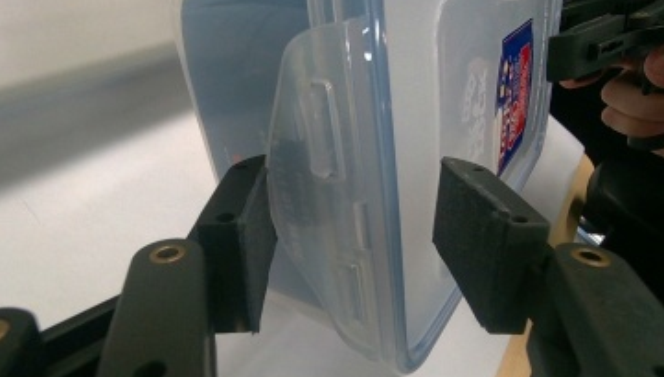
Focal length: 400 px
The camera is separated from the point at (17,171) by 172 mm.
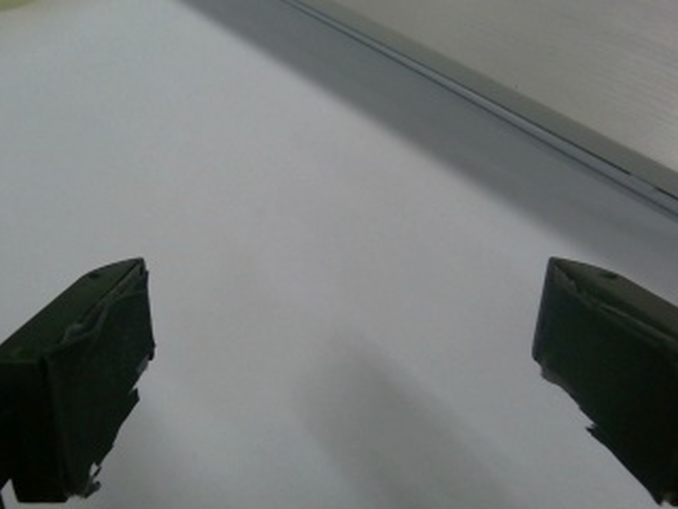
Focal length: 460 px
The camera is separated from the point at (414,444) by 137 mm.
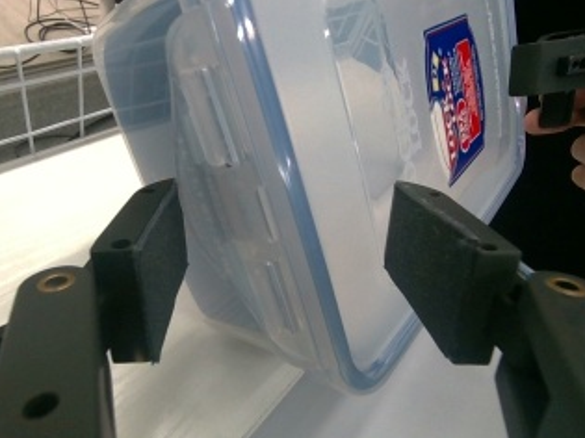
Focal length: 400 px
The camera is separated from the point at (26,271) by 335 mm.
